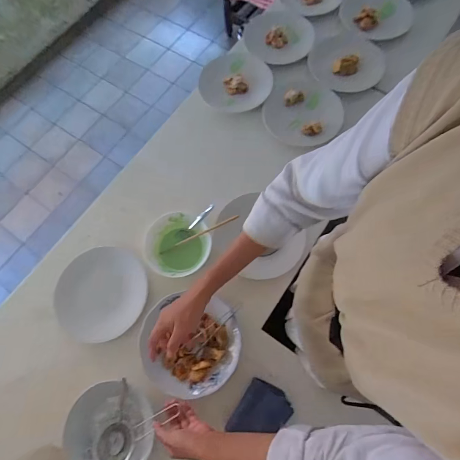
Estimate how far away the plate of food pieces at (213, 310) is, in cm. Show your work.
Endpoints: (180, 292), (180, 399)
Physical size ≈ 21.0 cm
Size in pixels = 399 - 292 = 107 px
Focal length ≈ 310 px
Depth = focal length · physical size / size in pixels = 310 · 21.0 / 107 = 60.8 cm
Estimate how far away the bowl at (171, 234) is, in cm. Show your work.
Endpoints: (143, 244), (212, 244)
Physical size ≈ 15.1 cm
Size in pixels = 212 - 143 = 69 px
Depth = focal length · physical size / size in pixels = 310 · 15.1 / 69 = 67.8 cm
